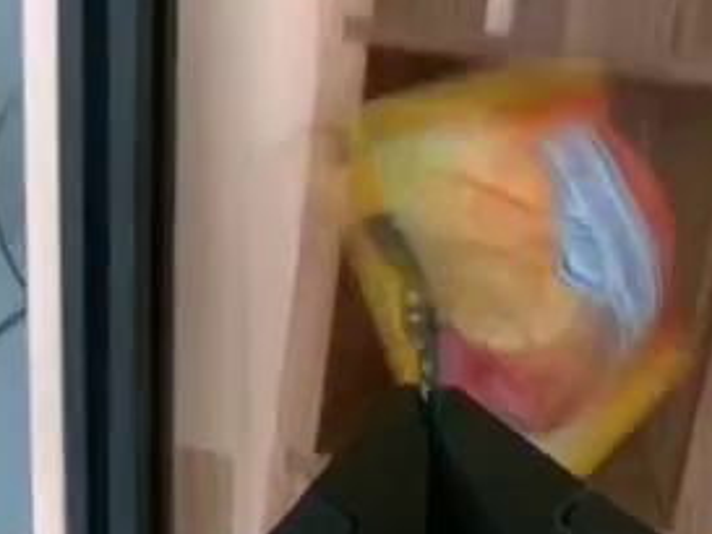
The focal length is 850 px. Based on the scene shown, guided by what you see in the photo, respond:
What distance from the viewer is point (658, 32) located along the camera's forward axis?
16.3 cm

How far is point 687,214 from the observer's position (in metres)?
0.162

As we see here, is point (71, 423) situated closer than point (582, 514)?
No

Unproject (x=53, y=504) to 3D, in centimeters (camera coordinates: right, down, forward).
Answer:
(-7.4, 5.8, 20.5)

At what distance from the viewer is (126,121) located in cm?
17.9

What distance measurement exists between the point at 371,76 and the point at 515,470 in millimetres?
79

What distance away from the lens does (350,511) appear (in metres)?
0.070

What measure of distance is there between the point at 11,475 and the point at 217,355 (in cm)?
113.3

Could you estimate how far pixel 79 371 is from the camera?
19.0cm

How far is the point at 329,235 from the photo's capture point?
0.466 ft

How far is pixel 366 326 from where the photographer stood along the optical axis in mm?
150

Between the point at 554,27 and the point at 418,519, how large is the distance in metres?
0.124

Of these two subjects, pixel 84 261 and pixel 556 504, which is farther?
pixel 84 261

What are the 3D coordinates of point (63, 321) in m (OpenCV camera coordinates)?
(-0.066, 0.012, 0.189)

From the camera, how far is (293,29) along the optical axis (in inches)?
7.32

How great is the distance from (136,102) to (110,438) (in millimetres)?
76

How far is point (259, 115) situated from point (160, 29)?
2.8cm

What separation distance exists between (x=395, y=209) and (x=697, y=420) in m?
0.060

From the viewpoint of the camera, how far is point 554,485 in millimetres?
75

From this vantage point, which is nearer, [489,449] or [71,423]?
[489,449]

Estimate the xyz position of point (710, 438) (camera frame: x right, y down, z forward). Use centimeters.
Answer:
(5.6, 2.7, 13.4)
